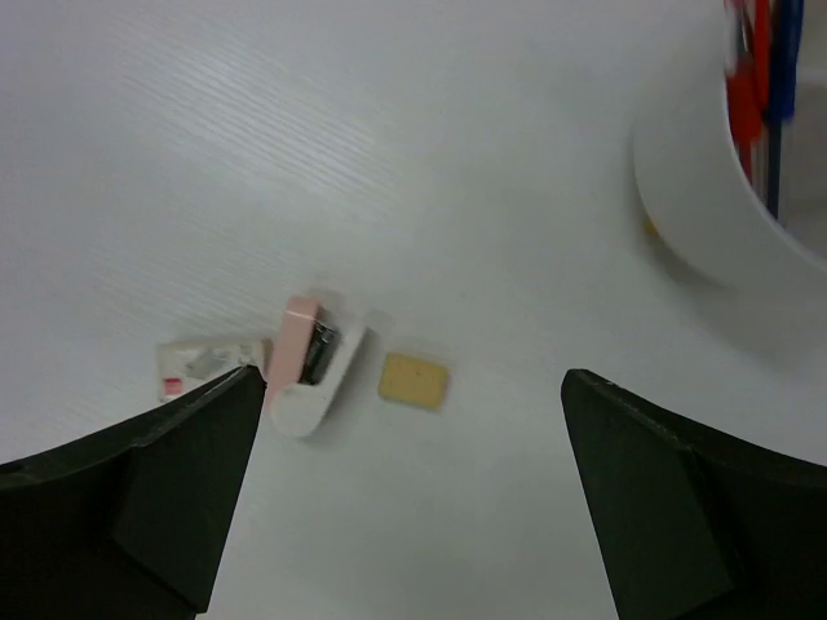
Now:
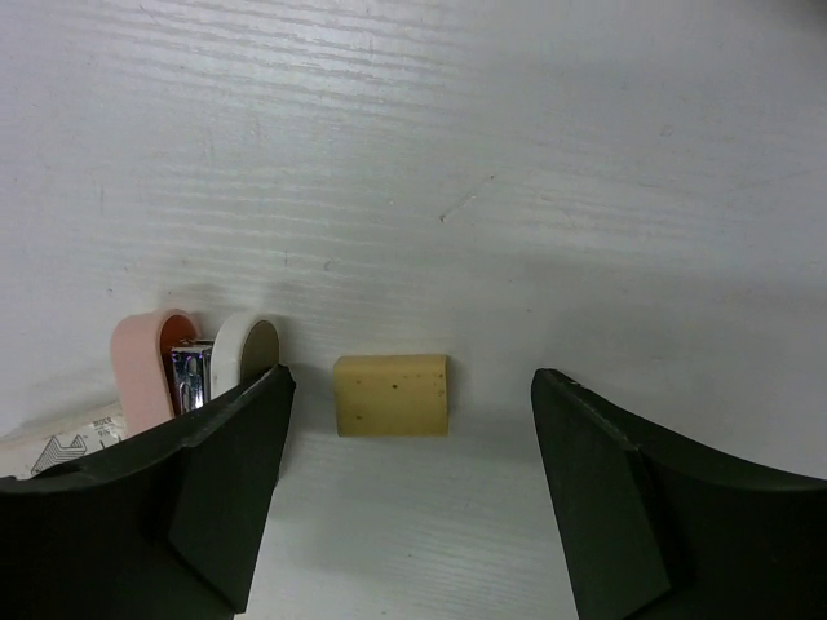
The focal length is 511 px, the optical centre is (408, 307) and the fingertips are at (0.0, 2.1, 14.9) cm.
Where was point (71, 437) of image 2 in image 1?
[222, 350]
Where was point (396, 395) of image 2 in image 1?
[417, 379]
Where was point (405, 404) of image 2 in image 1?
[420, 386]
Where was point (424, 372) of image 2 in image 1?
[435, 371]
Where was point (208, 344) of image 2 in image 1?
[329, 330]
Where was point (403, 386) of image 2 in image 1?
[422, 374]
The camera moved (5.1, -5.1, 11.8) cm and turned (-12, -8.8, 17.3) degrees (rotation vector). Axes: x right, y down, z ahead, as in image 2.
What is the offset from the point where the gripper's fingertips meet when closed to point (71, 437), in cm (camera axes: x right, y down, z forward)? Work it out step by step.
In image 1: (222, 350)
Lens distortion: small
Corrected for the turn = (222, 350) rotated by (12, 8.8, -17.3) degrees = (311, 284)
Disparity in x = 311 - 71 = 240 px
Pixels from centre = 311 - 408 = -97 px
Depth = (focal length * move right - pixels from centre * move ahead) / disparity = (511 * 5.1 - (-97) * 11.8) / 240 = (2606.1 - (-1144.6)) / 240 = 3750.7 / 240 = 15.6 cm
Right of the camera ≈ -10.5 cm
Down from the camera ≈ 4.0 cm
From the fingertips = (right, down, depth) - fingertips = (-10.5, 4.0, 15.6) - (0.0, 2.1, 14.9) = (-10.5, 1.9, 0.7) cm
Would the fingertips close on that exact spot? no
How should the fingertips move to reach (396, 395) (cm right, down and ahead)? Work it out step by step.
In image 1: (417, 379)
Lens distortion: small
Corrected for the turn = (417, 379) rotated by (12, 8.8, -17.3) degrees = (500, 255)
Disparity in y = 255 - 395 = -140 px
Pixels from centre = 255 - 307 = -52 px
Depth = (focal length * move down - pixels from centre * move ahead) / disparity = (511 * (-5.1) - (-52) * 11.8) / (-140) = (-2606.1 - (-613.6)) / (-140) = -1992.5 / (-140) = 14.2 cm
Right of the camera = (x - centre x) * depth / focal length = (396 - 408) * 14.2 / 511 = -0.3 cm
Down from the camera = (y - centre y) * depth / focal length = (395 - 307) * 14.2 / 511 = 2.4 cm
From the fingertips = (right, down, depth) - fingertips = (-0.3, 2.4, 14.2) - (0.0, 2.1, 14.9) = (-0.3, 0.3, -0.7) cm
Would the fingertips close on that exact spot? yes
